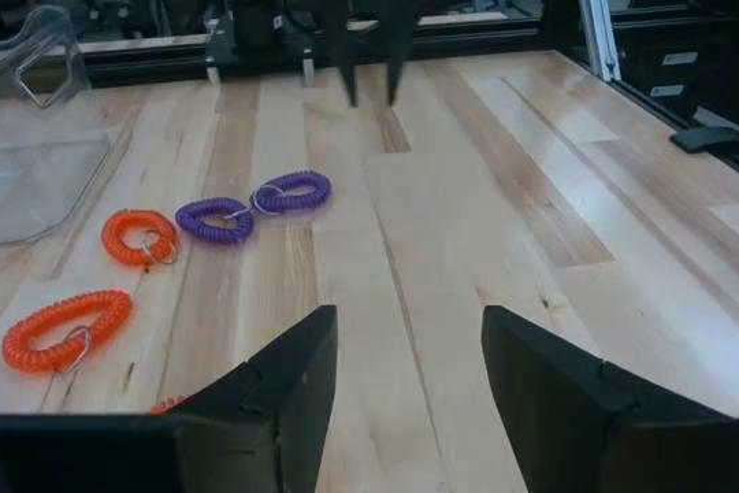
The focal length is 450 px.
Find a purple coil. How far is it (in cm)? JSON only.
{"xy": [212, 206], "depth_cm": 31.2}
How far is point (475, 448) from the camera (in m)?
0.187
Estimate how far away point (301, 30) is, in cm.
54.3
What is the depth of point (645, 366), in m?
0.214
